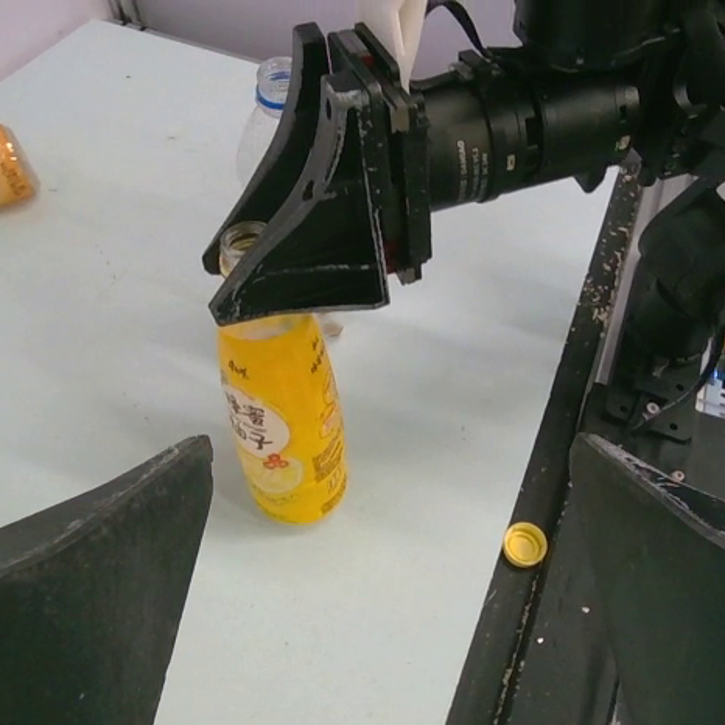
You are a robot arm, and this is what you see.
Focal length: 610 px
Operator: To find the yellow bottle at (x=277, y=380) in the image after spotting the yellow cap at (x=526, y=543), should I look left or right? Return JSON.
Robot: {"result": "left"}
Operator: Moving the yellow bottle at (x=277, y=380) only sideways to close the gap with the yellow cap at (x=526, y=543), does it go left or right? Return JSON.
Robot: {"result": "right"}
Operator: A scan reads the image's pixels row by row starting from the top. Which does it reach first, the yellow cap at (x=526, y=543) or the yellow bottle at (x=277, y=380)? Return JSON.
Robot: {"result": "the yellow bottle"}
